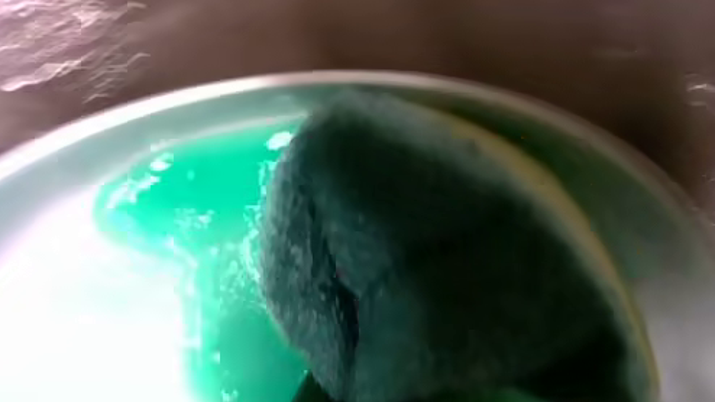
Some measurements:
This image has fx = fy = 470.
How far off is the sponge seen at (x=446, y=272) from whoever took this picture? 3 inches from the camera.
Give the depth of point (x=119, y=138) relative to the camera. Looks like 3 inches.
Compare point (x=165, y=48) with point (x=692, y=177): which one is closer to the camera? Point (x=165, y=48) is closer to the camera.
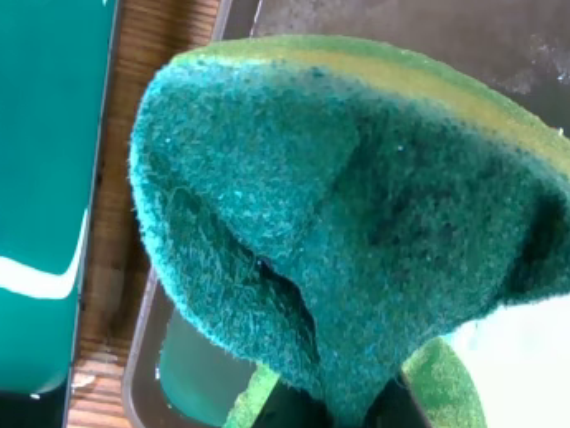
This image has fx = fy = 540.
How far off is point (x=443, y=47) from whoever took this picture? 8 inches from the camera.
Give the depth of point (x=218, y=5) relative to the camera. Looks like 7 inches.
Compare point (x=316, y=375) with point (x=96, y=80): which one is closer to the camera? Point (x=316, y=375) is closer to the camera.
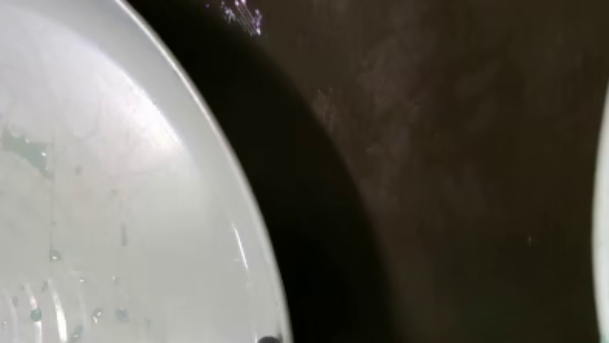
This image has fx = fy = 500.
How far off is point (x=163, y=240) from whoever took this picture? 4 inches from the camera.
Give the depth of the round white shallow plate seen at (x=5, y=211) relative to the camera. Looks like 4 inches.
